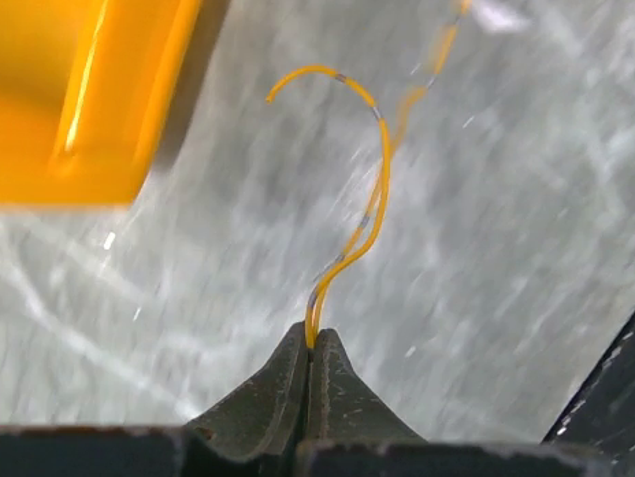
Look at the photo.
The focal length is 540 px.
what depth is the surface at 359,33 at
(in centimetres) 17.7cm.
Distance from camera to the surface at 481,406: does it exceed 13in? Nope.
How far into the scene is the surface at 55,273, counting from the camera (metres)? 0.195m.
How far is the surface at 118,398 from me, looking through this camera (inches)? 8.4in.
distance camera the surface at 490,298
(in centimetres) 21.1cm.
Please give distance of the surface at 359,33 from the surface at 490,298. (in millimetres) 111mm.
